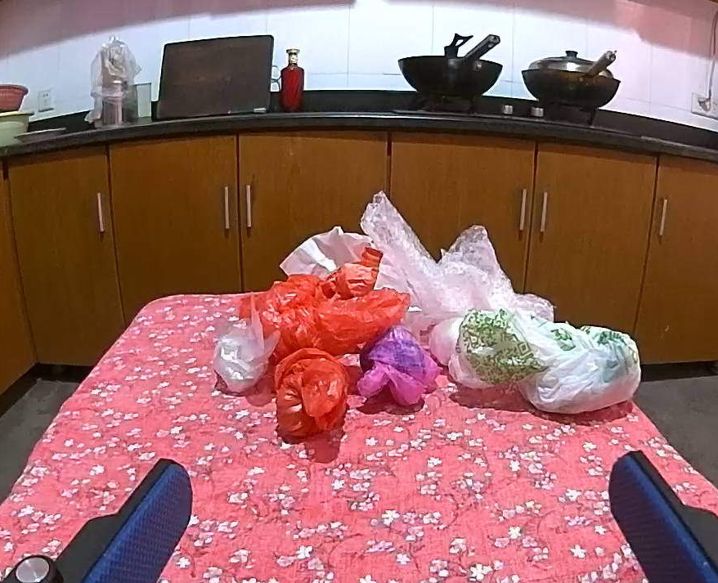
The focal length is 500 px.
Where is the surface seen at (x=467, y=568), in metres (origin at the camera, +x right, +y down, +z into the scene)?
(0.061, 0.161, 0.256)

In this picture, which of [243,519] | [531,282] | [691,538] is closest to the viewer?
[691,538]

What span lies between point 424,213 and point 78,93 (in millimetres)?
1479

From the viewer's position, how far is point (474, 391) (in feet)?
1.516

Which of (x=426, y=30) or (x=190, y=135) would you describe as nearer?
(x=190, y=135)

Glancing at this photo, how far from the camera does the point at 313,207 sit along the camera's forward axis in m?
1.254

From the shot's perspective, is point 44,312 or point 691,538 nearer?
point 691,538

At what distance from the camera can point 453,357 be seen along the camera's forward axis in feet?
1.512

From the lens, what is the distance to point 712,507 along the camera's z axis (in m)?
0.273

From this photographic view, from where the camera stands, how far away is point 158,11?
5.221 ft

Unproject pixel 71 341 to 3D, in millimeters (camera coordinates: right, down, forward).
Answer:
(-891, 142, 1371)

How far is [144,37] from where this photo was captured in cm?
161.9

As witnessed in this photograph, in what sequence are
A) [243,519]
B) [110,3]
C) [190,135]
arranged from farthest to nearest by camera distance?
[110,3] → [190,135] → [243,519]

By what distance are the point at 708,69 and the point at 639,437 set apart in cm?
203.0

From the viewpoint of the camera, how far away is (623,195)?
123.1 centimetres

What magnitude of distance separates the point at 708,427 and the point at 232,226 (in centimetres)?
143.4

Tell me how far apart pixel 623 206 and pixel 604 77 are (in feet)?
1.336

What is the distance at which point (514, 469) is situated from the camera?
1.127 ft

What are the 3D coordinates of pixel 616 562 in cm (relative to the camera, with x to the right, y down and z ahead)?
(15.5, 16.6, 24.7)

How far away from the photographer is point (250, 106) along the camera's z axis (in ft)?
5.407

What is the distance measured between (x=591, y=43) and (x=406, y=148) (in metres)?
1.036

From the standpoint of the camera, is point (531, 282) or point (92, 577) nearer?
point (92, 577)

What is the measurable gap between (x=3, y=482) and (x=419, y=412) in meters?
1.157
